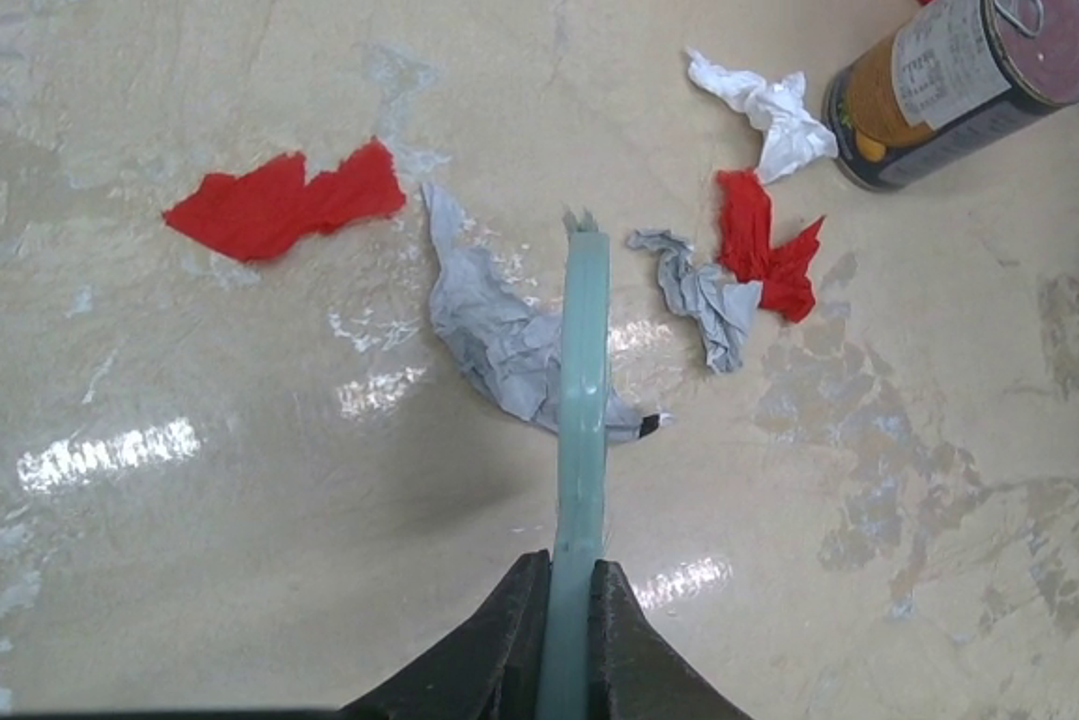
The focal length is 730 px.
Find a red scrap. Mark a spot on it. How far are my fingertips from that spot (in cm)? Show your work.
Where the fingertips would meet: at (570, 573), depth ≈ 14.8 cm
Red scrap: at (255, 214), depth ≈ 28.3 cm
Forward = object depth − fingertip depth = 28.3 − 14.8 = 13.5 cm
Right of the fingertips ≈ -13.1 cm
Down from the fingertips ≈ -11.8 cm
Total distance = √(forward² + right² + down²) = √(13.5² + (-13.1)² + (-11.8)²) = 22.2 cm
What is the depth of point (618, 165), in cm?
34.8
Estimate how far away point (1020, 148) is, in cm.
45.9
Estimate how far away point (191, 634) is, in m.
0.27
